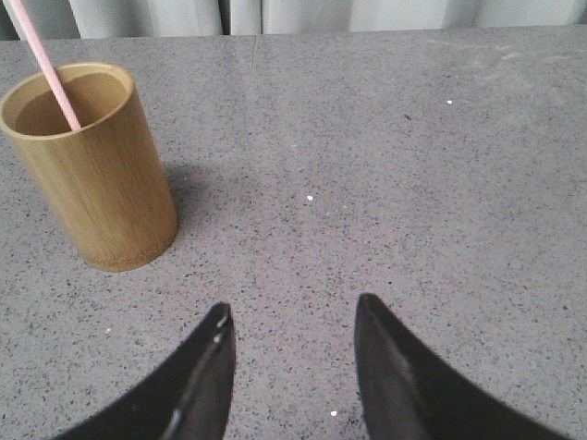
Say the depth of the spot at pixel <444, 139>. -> Looking through the camera, the spot at pixel <444, 139> is about 44 cm away.
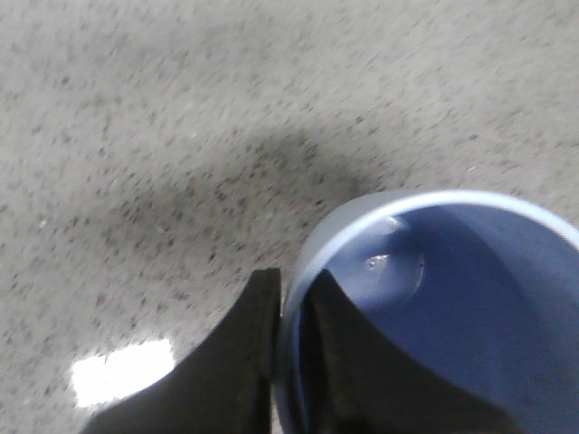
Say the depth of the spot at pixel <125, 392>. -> Looking through the camera, the spot at pixel <125, 392> is about 20 cm away.
